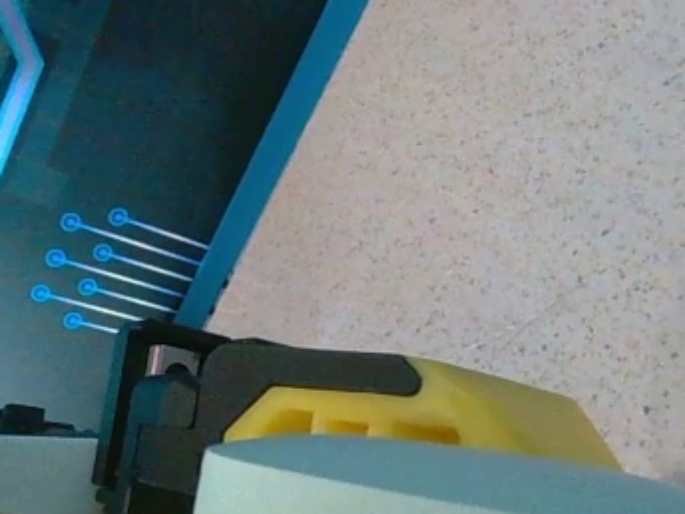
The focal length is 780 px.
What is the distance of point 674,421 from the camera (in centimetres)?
36.8

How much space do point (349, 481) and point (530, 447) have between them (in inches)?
1.80

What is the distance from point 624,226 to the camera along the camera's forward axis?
419mm

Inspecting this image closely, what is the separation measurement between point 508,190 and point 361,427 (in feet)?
1.277

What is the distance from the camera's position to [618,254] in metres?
0.417

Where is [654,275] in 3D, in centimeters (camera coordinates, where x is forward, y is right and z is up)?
(39.8, 15.2, -1.0)

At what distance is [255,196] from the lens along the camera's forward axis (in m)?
0.701

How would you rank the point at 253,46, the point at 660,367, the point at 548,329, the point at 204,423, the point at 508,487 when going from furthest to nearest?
the point at 253,46 → the point at 548,329 → the point at 660,367 → the point at 204,423 → the point at 508,487

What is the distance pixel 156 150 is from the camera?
69.3 centimetres

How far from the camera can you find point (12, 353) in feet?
2.291

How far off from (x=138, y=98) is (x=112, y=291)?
0.183 meters

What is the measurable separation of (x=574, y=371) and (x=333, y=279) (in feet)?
0.710

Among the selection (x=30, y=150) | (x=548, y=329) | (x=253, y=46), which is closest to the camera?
(x=548, y=329)

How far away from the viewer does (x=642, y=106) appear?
433 millimetres

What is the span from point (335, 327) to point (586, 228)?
0.200 meters

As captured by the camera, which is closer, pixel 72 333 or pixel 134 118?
pixel 134 118

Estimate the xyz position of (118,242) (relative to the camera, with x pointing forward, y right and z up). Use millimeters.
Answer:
(709, -207, 14)

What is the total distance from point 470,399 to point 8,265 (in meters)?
0.640

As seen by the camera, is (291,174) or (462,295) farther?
(291,174)

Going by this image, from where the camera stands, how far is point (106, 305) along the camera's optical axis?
0.728 metres

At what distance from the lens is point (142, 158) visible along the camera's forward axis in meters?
0.689

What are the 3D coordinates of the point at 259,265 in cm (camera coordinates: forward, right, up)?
(66.3, -7.1, -0.8)

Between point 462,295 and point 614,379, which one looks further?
point 462,295
